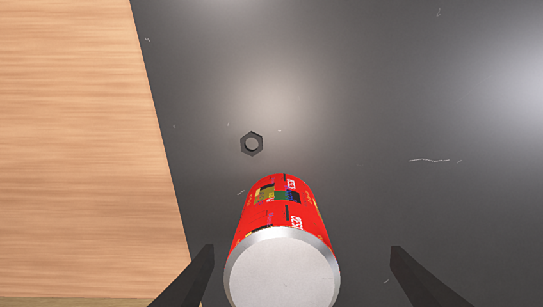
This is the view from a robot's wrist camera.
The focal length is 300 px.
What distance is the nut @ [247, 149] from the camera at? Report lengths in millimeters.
265mm.

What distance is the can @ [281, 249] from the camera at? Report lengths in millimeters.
159mm.

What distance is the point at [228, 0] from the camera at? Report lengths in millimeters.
250mm.

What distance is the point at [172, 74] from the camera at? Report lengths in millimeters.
262mm.

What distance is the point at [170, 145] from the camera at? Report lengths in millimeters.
274mm.

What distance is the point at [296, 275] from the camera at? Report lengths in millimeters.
162mm.

